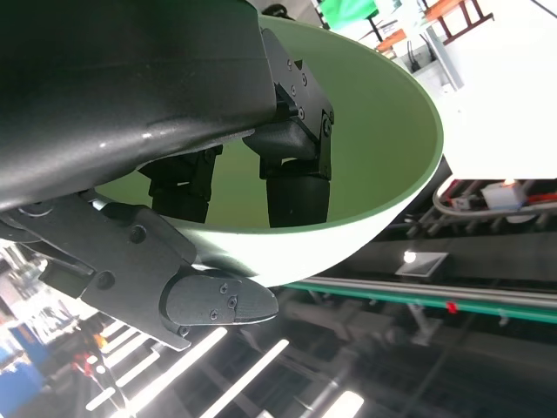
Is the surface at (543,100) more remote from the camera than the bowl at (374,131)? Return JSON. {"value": true}
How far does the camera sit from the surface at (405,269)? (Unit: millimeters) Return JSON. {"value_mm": 4371}
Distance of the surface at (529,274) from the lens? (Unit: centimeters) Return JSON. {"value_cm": 342.9}
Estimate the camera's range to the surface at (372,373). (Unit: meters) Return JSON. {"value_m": 3.797}
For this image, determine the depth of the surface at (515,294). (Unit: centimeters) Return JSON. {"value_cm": 291.4}
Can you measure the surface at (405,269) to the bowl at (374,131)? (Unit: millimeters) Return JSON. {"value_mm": 4484}
